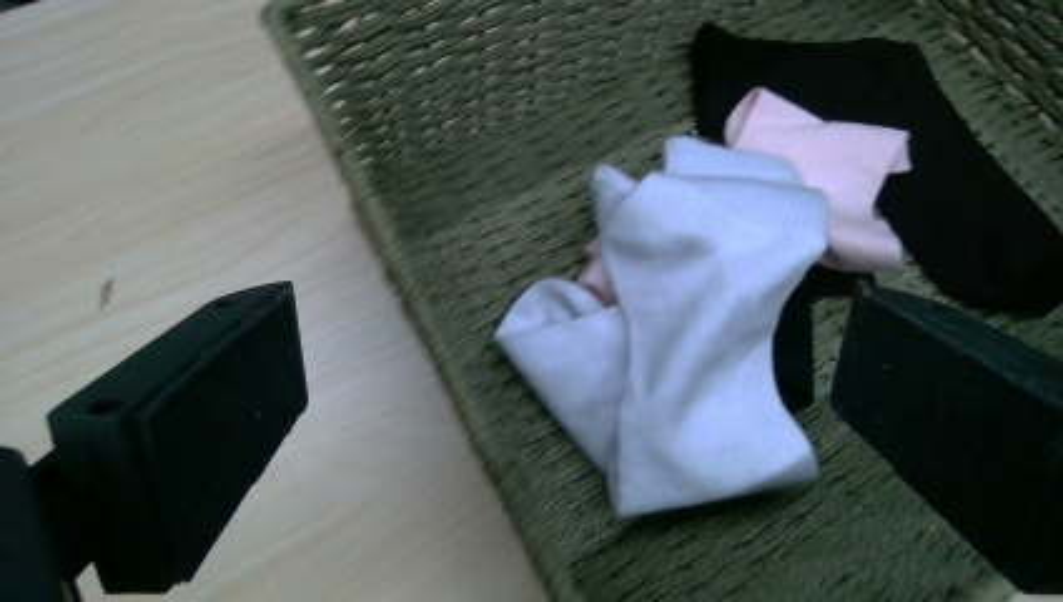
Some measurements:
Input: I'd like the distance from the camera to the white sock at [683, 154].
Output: The depth is 271 millimetres.
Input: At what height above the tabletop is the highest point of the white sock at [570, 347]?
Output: It reaches 36 millimetres.
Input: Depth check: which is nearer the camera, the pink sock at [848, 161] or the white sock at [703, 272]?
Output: It's the white sock.
